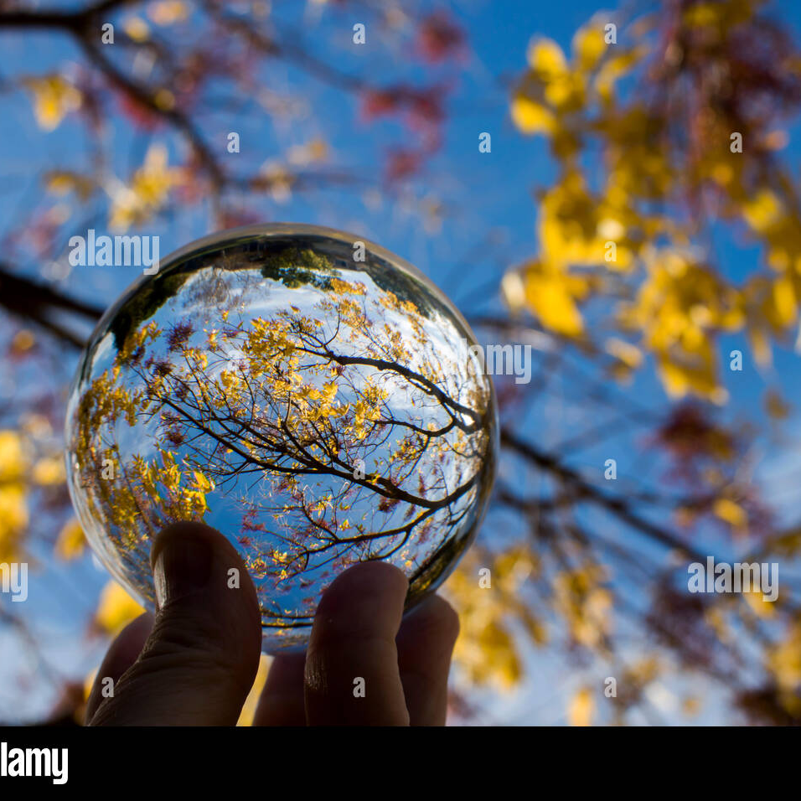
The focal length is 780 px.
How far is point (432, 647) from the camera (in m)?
0.204
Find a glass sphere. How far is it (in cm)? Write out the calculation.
Pixel: (282, 417)
Edge pixels: (70, 405), (495, 431)
Apparent size = sqrt((495 - 70)^2 + (431 - 405)^2) = 426 px
True size ≈ 8.0 cm
Distance = focal length * true size / apparent size = 780 * 8.0 / 426 = 14.6 cm
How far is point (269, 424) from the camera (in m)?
0.138
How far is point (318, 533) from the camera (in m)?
0.143
